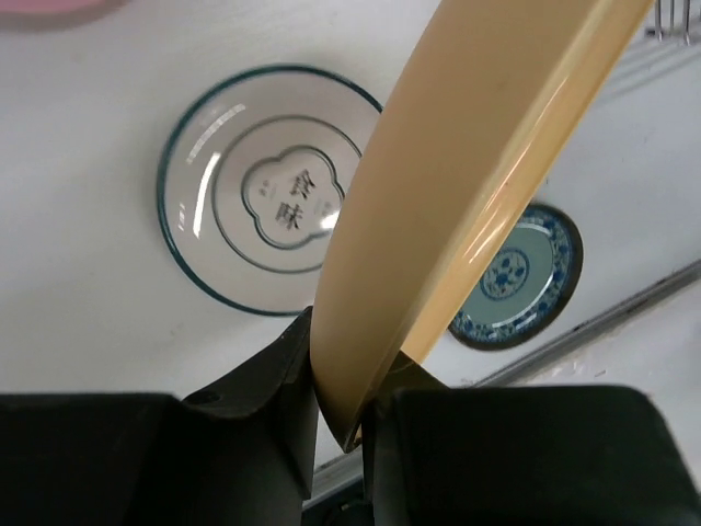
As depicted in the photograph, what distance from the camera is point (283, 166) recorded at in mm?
300

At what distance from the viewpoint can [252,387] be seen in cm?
8.1

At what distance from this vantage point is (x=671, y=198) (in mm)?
435

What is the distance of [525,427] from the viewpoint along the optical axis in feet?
0.105

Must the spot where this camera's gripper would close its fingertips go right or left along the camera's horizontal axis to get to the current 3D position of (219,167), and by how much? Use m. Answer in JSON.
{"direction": "left", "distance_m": 0.084}

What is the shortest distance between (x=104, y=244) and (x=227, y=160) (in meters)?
0.101

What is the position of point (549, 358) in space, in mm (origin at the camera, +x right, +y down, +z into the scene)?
(219, 100, 477)

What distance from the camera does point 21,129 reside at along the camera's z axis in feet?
0.818

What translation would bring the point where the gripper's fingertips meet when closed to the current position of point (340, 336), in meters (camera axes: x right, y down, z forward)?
(0.003, -0.003, -0.065)

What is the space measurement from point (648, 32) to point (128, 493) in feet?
1.514

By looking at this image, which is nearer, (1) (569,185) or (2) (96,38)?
(2) (96,38)

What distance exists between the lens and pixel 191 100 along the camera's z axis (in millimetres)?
269

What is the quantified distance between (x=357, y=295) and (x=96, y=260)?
0.905ft

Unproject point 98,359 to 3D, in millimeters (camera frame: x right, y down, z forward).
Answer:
(-192, 68, 319)

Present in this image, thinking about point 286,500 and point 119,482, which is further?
point 286,500

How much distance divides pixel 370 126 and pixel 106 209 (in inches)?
7.41

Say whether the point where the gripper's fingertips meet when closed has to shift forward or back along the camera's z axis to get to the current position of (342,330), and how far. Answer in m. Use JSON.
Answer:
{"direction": "back", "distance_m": 0.066}

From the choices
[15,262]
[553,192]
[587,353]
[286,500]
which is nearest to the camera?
[286,500]

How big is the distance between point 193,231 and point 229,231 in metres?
0.025

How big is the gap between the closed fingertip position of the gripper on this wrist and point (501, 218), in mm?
103

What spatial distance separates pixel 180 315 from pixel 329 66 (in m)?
0.210

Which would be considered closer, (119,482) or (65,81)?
(119,482)

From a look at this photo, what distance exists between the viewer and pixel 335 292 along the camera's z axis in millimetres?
84

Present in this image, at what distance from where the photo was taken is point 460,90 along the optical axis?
63mm

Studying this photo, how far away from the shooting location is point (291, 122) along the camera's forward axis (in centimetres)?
28.9

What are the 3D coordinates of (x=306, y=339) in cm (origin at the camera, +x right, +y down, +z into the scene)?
(-1.2, 1.8, 11.0)

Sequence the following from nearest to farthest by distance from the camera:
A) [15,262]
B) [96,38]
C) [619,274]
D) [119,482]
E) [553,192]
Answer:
[119,482] → [96,38] → [15,262] → [553,192] → [619,274]
